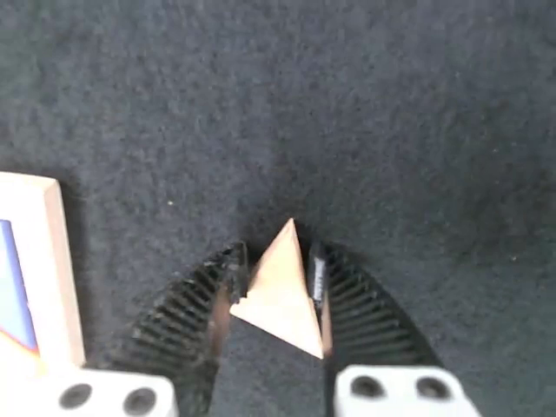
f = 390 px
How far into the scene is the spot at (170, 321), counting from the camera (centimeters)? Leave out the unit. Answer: 9.2
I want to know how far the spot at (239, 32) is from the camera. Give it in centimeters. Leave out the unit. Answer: 9.3
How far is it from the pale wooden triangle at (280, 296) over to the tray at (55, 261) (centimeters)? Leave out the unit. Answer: 6.6
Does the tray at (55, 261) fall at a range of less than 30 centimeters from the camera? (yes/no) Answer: yes
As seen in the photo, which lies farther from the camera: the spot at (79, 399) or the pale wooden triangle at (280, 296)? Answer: pale wooden triangle at (280, 296)
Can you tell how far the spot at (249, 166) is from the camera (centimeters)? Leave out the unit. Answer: 10.7
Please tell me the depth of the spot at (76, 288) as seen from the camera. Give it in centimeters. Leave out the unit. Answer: 12.6
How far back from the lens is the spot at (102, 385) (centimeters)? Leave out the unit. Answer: 7.5
